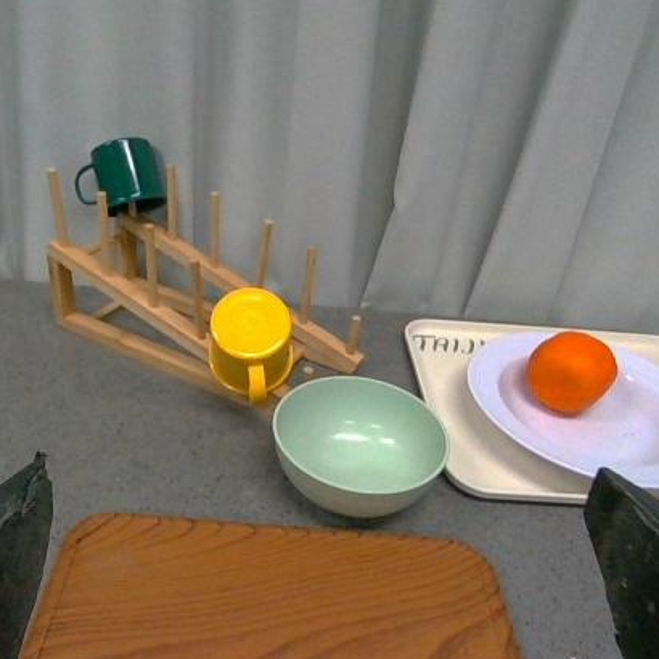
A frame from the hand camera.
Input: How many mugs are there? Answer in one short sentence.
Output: There are two mugs.
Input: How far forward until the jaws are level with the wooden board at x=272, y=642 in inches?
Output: approximately 6.9 inches
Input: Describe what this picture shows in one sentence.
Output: A grey surface in front of a pale curtain holds a wooden rack with two mugs, a light green bowl, a brown wooden board, and a cream tray with a white plate and an orange object on it.
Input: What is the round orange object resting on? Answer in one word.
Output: Plate
